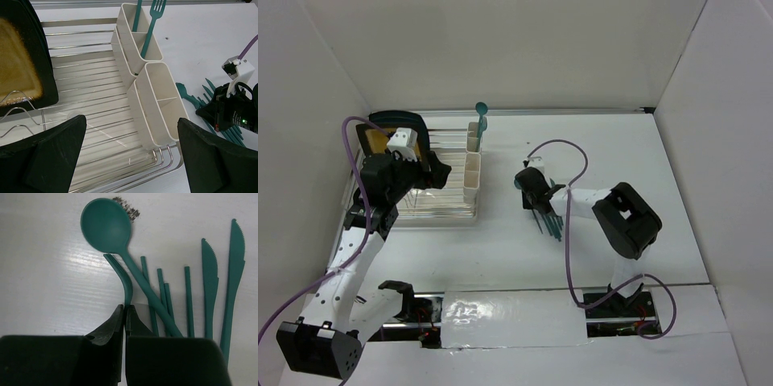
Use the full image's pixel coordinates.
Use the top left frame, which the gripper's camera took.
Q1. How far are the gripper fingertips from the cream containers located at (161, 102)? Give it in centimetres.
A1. about 12.4 centimetres

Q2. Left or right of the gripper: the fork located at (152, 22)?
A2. right

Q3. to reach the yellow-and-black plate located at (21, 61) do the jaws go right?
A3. no

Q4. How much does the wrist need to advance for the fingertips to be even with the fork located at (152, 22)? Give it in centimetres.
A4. about 20.8 centimetres

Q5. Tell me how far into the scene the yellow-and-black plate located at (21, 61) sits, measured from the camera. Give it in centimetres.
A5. about 23.9 centimetres

